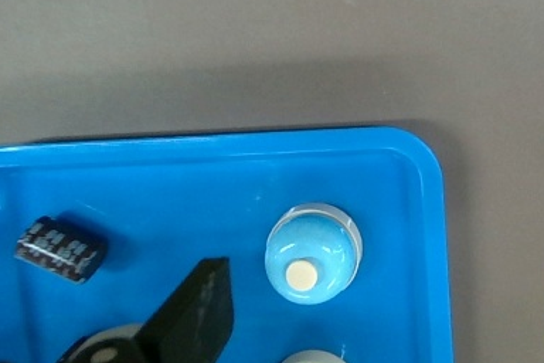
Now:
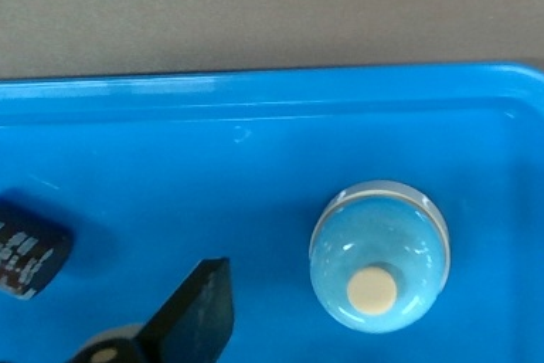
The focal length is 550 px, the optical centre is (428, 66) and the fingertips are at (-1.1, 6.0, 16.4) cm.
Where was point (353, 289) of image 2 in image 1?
[289, 275]
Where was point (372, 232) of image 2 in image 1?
[303, 237]
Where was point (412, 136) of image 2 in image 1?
[335, 173]
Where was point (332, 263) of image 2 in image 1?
[277, 257]
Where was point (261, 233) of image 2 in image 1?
[235, 239]
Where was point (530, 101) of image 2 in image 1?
[403, 152]
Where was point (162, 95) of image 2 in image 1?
[166, 151]
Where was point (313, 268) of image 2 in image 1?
[267, 261]
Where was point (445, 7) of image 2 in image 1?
[354, 86]
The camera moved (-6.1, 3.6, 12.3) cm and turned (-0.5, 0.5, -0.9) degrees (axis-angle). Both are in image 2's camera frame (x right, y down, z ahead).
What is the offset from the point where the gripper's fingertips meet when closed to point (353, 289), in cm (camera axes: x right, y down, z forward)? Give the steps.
Match in image 1: (289, 275)
Lens distortion: small
Without the rotation = (289, 275) rotated by (0.5, -0.5, 0.9) degrees = (281, 268)
Disparity in x = 281 - 353 = -72 px
Pixels from centre = 281 - 428 = -147 px
Depth = (focal length × move right - pixels from centre × move ahead) / disparity = (550 × (-6.1) - (-147) × 12.3) / (-72) = (-3355 - (-1808.1)) / (-72) = -1546.9 / (-72) = 21.5 cm
Right of the camera = (x - centre x) × depth / focal length = (353 - 428) × 21.5 / 550 = -2.9 cm
Down from the camera = (y - centre y) × depth / focal length = (289 - 66) × 21.5 / 550 = 8.7 cm
From the fingertips = (right, down, depth) - fingertips = (-2.9, 8.7, 21.5) - (-1.1, 6.0, 16.4) = (-1.8, 2.7, 5.1) cm
Between the fingers? no
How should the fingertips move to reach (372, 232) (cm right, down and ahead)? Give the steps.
Match in image 1: (303, 237)
Lens distortion: small
Without the rotation = (303, 237) rotated by (0.5, -0.5, 0.9) degrees = (296, 230)
Disparity in x = 296 - 372 = -76 px
Pixels from centre = 296 - 428 = -132 px
Depth = (focal length × move right - pixels from centre × move ahead) / disparity = (550 × (-6.1) - (-132) × 12.3) / (-76) = (-3355 - (-1623.6)) / (-76) = -1731.4 / (-76) = 22.8 cm
Right of the camera = (x - centre x) × depth / focal length = (372 - 428) × 22.8 / 550 = -2.3 cm
Down from the camera = (y - centre y) × depth / focal length = (232 - 66) × 22.8 / 550 = 6.9 cm
From the fingertips = (right, down, depth) - fingertips = (-2.3, 6.9, 22.8) - (-1.1, 6.0, 16.4) = (-1.2, 0.9, 6.4) cm
Between the fingers? no
